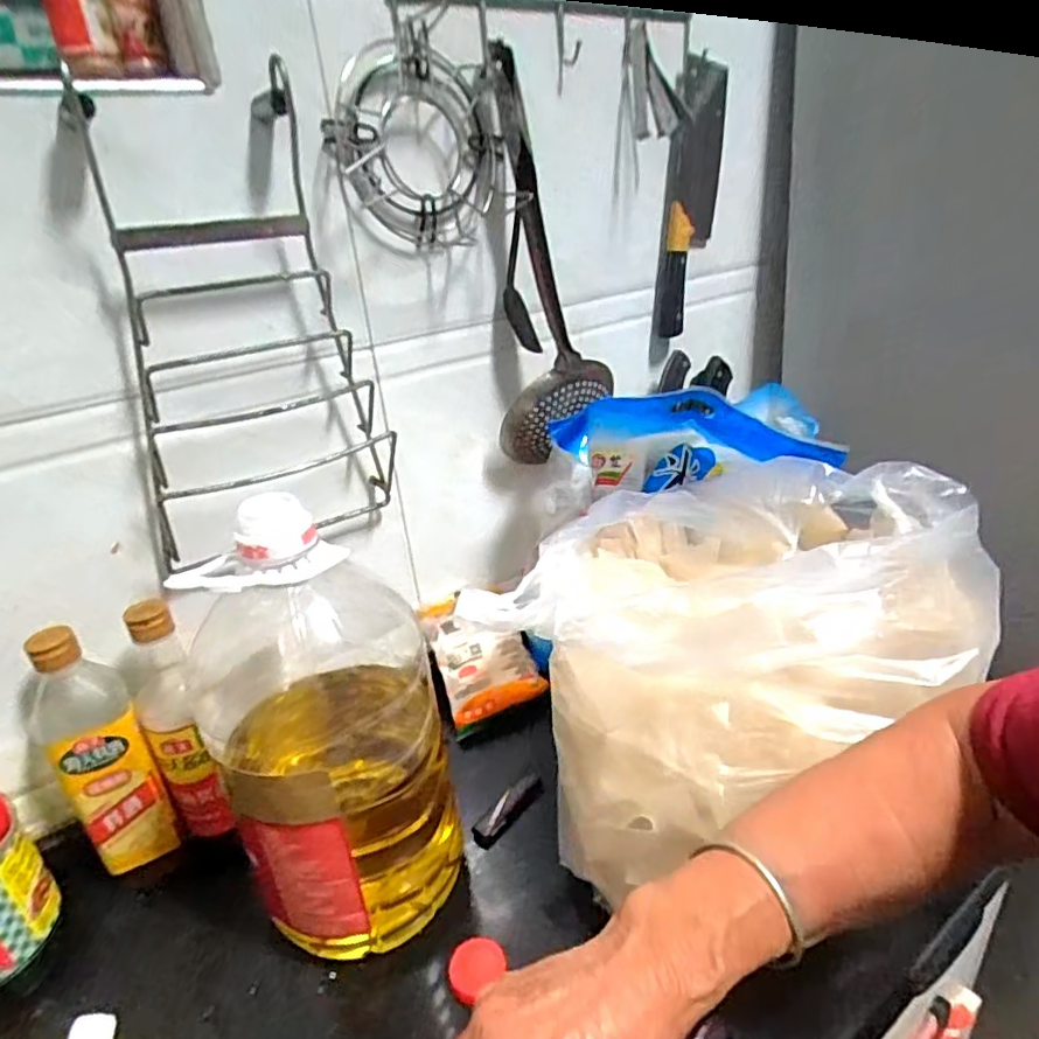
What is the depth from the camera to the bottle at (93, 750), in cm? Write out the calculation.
Edges: (37, 631), (154, 863)
Real size across the line of sight ≈ 20.9 cm
Size in pixels = √((154 - 37)² + (863 - 631)²) = 260 px
Focal length ≈ 670 px
Depth = focal length · real size / size in pixels = 670 · 20.9 / 260 = 53.9 cm
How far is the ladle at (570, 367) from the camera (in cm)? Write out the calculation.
Edges: (508, 45), (522, 464)
Real size across the line of sight ≈ 41.8 cm
Size in pixels = √((522 - 508)² + (464 - 45)²) = 419 px
Depth = focal length · real size / size in pixels = 670 · 41.8 / 419 = 66.8 cm
